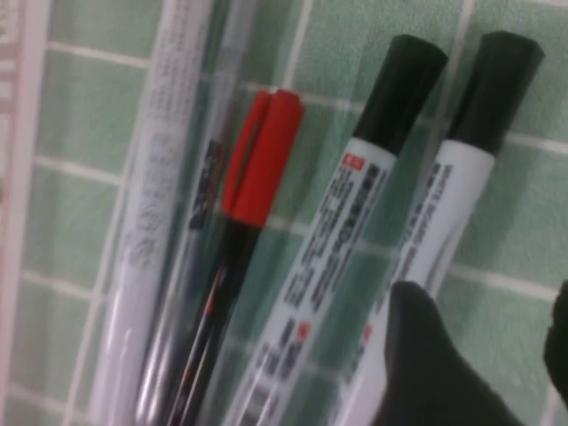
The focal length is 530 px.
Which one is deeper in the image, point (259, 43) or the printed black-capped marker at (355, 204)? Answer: point (259, 43)
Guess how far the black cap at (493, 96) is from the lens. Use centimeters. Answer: 14.8
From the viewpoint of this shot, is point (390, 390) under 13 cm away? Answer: yes
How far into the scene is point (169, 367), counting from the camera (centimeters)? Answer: 17.9
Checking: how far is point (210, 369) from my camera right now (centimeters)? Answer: 17.6
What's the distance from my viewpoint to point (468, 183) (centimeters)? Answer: 14.9
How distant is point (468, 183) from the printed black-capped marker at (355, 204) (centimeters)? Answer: 3.1
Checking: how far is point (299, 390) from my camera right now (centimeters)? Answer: 17.5
